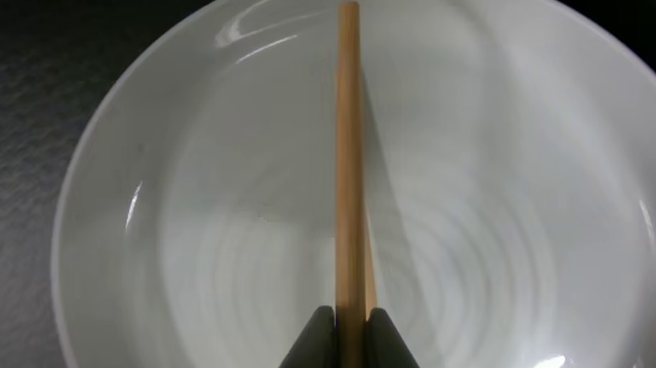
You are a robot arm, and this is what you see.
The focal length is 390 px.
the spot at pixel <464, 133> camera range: 4.3 in.
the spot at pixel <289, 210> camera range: 4.8 in.
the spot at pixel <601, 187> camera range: 4.1 in.
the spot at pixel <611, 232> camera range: 4.2 in.
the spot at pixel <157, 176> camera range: 4.9 in.
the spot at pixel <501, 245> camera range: 4.5 in.
